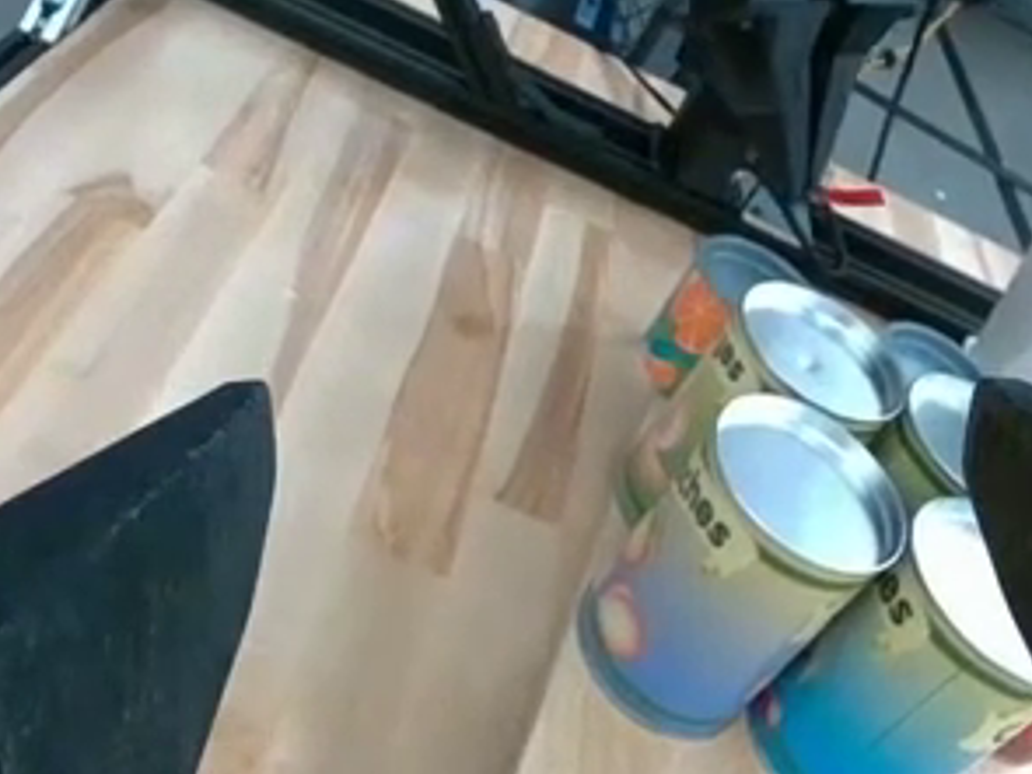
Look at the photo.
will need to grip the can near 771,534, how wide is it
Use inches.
2.4 inches.
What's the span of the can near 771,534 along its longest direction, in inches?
4.5 inches.
